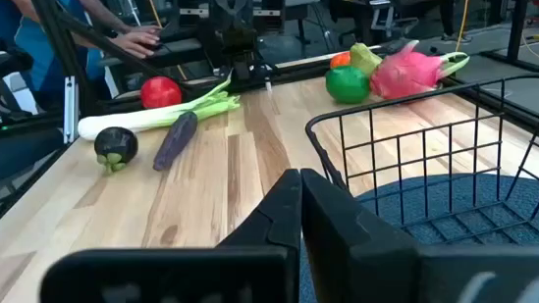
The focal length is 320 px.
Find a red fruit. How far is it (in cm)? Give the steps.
Location: (161, 95)
Endpoints: (140, 95), (179, 88)
Size in the image = √((179 − 140)² + (95 − 88)²) = 40 px
Physical size ≈ 8.1 cm
Depth = focal length × physical size / size in the image = 320 × 8.1 / 40 = 64.8 cm
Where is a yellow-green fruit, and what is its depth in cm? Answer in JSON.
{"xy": [366, 61], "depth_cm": 59.9}
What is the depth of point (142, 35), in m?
1.07
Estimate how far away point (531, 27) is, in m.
3.66
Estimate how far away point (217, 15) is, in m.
0.55
